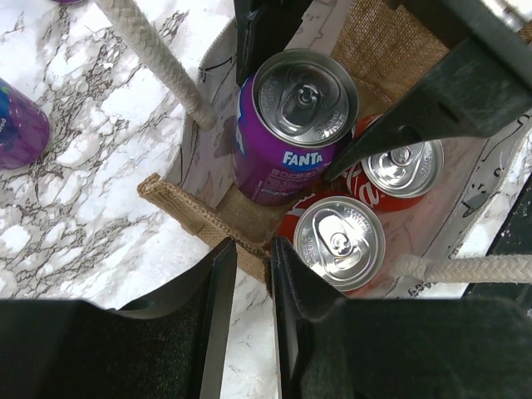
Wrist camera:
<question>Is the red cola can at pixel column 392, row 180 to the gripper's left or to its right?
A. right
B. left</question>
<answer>A</answer>
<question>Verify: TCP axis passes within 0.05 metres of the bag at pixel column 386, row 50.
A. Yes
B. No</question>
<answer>B</answer>
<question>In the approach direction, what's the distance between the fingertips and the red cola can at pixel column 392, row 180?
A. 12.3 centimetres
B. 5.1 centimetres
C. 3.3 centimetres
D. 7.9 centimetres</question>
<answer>B</answer>
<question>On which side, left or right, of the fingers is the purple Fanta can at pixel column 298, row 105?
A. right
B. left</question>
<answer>A</answer>
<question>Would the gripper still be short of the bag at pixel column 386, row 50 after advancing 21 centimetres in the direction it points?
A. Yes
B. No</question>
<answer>B</answer>
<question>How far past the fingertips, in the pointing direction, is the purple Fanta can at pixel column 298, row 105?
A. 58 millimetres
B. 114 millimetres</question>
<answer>A</answer>
